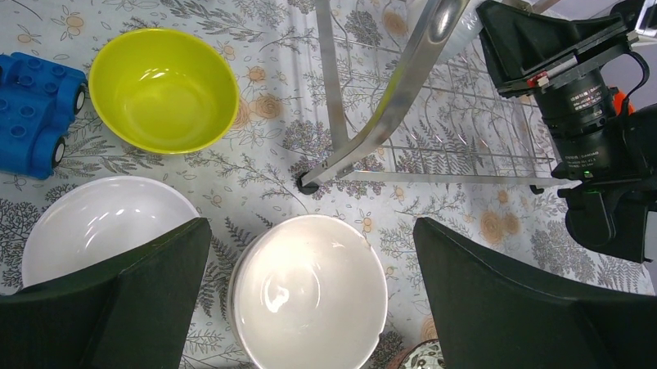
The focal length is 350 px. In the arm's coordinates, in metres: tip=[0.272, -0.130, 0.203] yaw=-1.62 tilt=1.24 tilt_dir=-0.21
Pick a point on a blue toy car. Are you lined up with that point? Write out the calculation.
Blue toy car: pixel (34, 105)
Where the gripper would land if lowered vertically: (250, 248)
Offset right in the image ≈ -0.153 m
Offset up in the image ≈ 0.101 m
Image right, in the arm's axes = (cos(yaw), sin(yaw)) = (cos(-1.62), sin(-1.62)) = (-0.049, -0.999)
Image up, in the arm's axes = (-sin(yaw), cos(yaw)) = (0.999, -0.049)
Move = offset right × image right + offset up × image up = -0.153 × (-0.049, -0.999) + 0.101 × (0.999, -0.049) = (0.108, 0.148) m
Target = tip + move = (0.272, -0.130) + (0.108, 0.148) = (0.380, 0.018) m
Length of the move = √(0.108² + 0.148²) = 0.183 m
Lined up (within 0.02 m)? 0.183 ≥ 0.02, so no
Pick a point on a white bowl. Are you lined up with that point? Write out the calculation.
White bowl: pixel (119, 211)
Where the gripper would land if lowered vertically: (250, 248)
Offset right in the image ≈ -0.087 m
Offset up in the image ≈ 0.030 m
Image right, in the arm's axes = (cos(yaw), sin(yaw)) = (cos(-1.62), sin(-1.62)) = (-0.049, -0.999)
Image up, in the arm's axes = (-sin(yaw), cos(yaw)) = (0.999, -0.049)
Move = offset right × image right + offset up × image up = -0.087 × (-0.049, -0.999) + 0.030 × (0.999, -0.049) = (0.034, 0.085) m
Target = tip + move = (0.272, -0.130) + (0.034, 0.085) = (0.306, -0.045) m
Length of the move = √(0.034² + 0.085²) = 0.092 m
Lined up (within 0.02 m)? 0.092 ≥ 0.02, so no
